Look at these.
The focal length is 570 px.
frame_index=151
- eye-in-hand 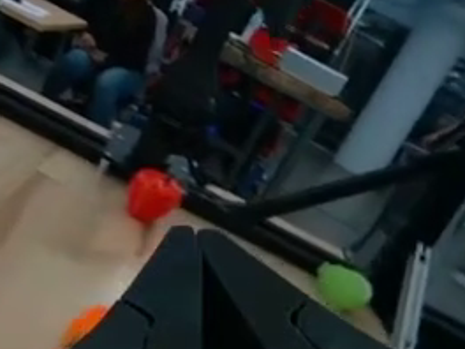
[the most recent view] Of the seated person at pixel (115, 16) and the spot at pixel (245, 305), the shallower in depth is the spot at pixel (245, 305).
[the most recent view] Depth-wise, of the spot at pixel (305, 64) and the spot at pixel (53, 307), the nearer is the spot at pixel (53, 307).
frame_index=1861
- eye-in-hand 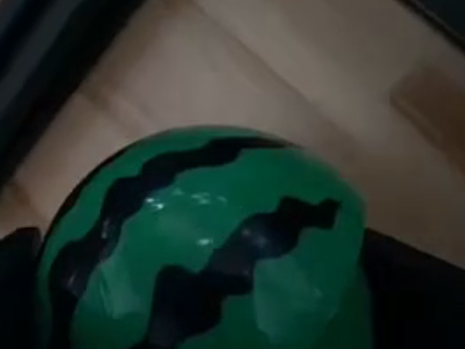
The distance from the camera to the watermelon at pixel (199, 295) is 7.2 centimetres.
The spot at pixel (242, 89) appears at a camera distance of 12.8 centimetres.
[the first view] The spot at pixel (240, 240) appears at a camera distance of 78.5 centimetres.
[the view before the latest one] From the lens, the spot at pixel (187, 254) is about 9.2 centimetres away.
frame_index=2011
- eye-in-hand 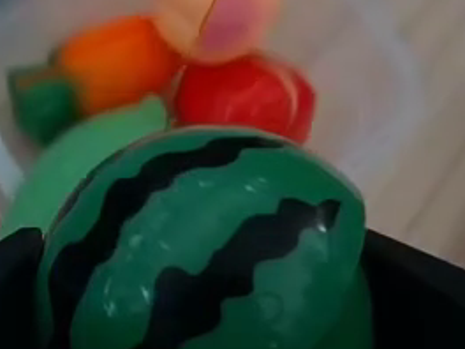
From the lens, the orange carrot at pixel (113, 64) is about 22.7 centimetres away.
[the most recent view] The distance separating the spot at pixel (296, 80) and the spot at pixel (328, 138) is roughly 7.1 centimetres.
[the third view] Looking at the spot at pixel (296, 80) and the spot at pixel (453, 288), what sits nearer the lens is the spot at pixel (453, 288).
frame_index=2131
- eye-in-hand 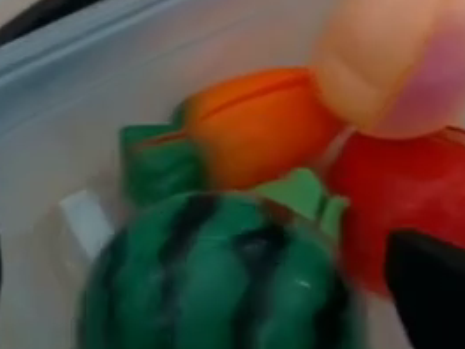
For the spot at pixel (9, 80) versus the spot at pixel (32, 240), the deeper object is the spot at pixel (32, 240).
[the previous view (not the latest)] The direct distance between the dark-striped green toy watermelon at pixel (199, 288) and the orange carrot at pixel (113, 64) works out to 17.1 centimetres.
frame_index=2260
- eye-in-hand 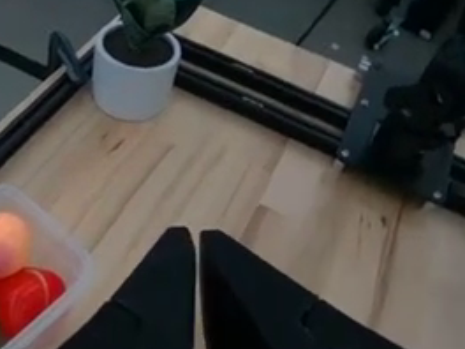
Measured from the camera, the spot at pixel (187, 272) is 8.5 centimetres away.
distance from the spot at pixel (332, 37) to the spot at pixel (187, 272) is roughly 260.0 centimetres
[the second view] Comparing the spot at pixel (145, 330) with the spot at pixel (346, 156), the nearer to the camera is the spot at pixel (145, 330).
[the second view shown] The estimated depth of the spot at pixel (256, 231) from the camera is 7.6 centimetres.
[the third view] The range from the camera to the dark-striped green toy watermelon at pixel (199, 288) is 7.3 centimetres.
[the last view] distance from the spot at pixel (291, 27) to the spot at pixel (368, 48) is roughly 34.7 centimetres
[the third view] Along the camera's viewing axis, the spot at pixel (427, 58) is 33.7 centimetres out.
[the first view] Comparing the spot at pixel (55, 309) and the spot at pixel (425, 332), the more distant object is the spot at pixel (425, 332).
